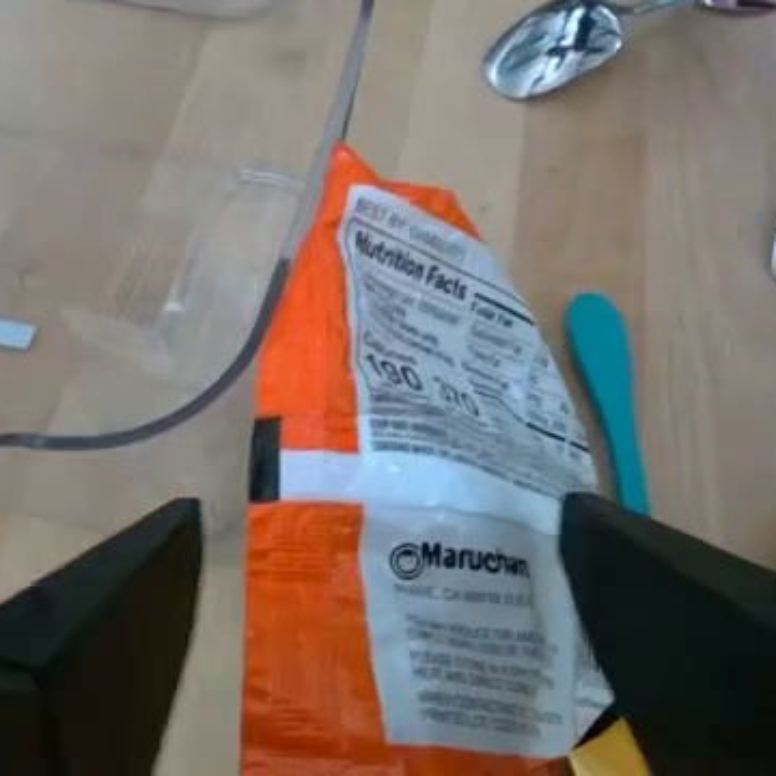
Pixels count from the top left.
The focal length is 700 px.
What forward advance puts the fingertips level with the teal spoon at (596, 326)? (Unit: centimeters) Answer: Approximately 12.7 centimeters.
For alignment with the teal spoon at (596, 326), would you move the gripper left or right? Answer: Should be right.
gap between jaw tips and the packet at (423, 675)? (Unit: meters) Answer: The packet at (423, 675) is 0.027 meters away.
